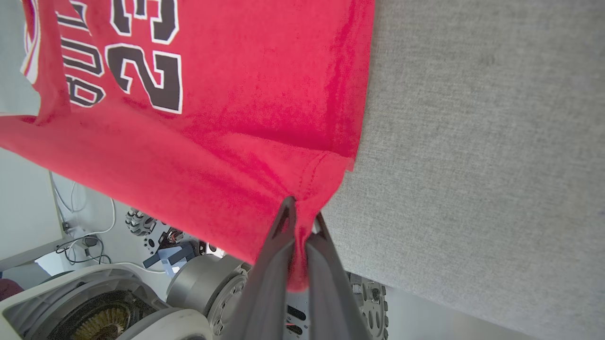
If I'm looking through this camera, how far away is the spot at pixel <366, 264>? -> The depth of the spot at pixel <366, 264> is 0.150 metres.
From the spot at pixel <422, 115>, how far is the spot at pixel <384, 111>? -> As the crow flies, the spot at pixel <422, 115> to the spot at pixel <384, 111> is 0.019 metres.
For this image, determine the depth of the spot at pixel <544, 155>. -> The camera sees the spot at pixel <544, 155> at a depth of 0.105 metres.
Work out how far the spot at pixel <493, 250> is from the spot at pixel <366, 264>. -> Straight-line distance, the spot at pixel <493, 250> to the spot at pixel <366, 264>: 0.069 metres.
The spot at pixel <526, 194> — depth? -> From where the picture was taken, the spot at pixel <526, 194> is about 0.112 metres away.
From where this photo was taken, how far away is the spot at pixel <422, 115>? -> In this image, the depth of the spot at pixel <422, 115> is roughly 0.117 metres.
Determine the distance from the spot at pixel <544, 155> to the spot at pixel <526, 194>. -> The vector from the spot at pixel <544, 155> to the spot at pixel <526, 194> has a length of 0.020 metres.
